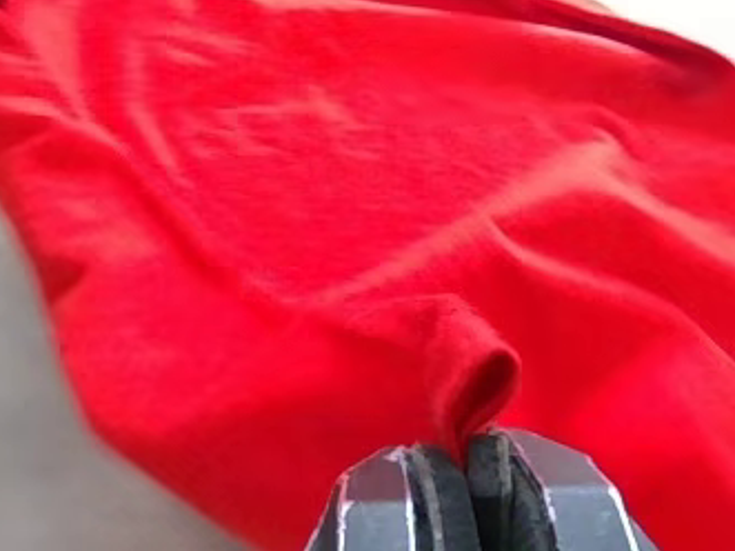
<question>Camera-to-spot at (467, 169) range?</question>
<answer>261 millimetres</answer>
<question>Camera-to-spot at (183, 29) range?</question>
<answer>286 millimetres</answer>
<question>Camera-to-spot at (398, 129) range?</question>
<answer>272 millimetres</answer>
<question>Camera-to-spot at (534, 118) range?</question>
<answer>284 millimetres</answer>
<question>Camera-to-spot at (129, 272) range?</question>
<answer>209 millimetres</answer>
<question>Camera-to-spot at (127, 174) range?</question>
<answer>228 millimetres</answer>
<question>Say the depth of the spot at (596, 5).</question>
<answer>317 millimetres</answer>
